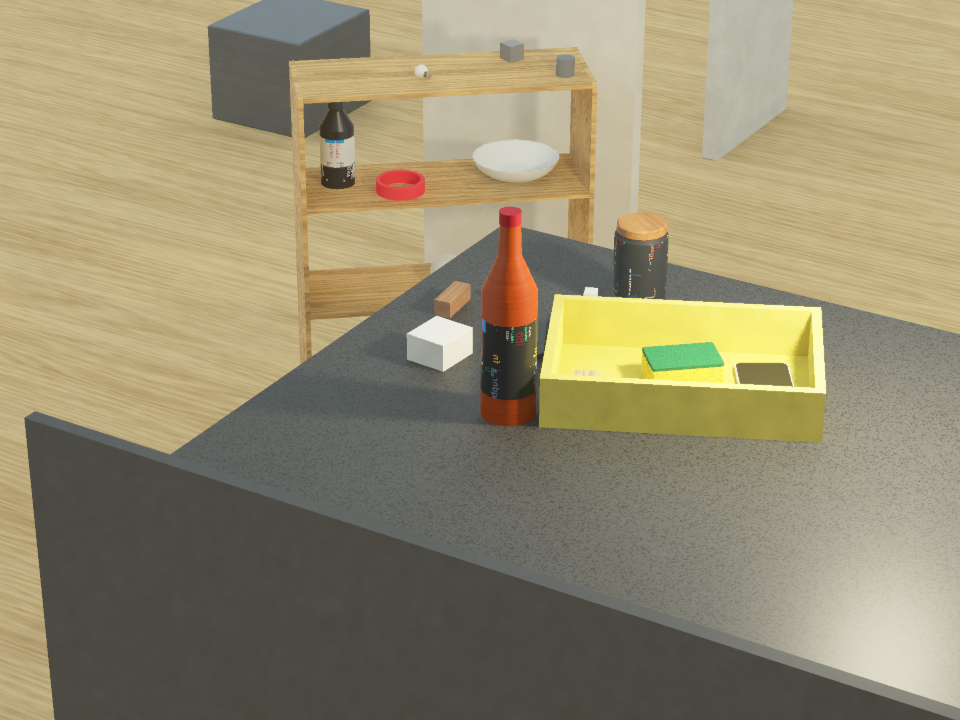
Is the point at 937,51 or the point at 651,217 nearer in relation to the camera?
the point at 651,217

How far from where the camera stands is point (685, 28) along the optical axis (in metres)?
7.135

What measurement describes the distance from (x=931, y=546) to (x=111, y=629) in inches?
40.19

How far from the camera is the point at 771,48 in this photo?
20.715 ft

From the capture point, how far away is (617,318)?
3.296 meters

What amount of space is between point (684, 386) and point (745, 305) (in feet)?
0.875

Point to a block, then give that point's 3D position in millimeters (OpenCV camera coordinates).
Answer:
(452, 299), at (-41, -90, 3401)

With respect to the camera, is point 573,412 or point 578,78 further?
point 578,78

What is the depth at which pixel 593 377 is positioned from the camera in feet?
10.095

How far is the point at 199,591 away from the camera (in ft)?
8.965

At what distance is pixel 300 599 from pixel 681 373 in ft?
2.511

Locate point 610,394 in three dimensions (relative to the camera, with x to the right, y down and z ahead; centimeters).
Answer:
(17.5, 4.6, 307.4)

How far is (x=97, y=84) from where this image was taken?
21.917ft

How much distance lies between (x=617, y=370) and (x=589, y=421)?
0.175 metres

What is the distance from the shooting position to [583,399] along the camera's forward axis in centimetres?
308.2

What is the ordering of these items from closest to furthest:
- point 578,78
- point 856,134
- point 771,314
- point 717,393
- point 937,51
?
point 717,393, point 771,314, point 578,78, point 856,134, point 937,51

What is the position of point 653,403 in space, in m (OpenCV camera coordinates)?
(0.232, 0.058, 3.074)

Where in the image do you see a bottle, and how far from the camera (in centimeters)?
(509, 330), 304.5 centimeters

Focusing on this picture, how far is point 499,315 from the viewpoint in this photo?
119.58 inches
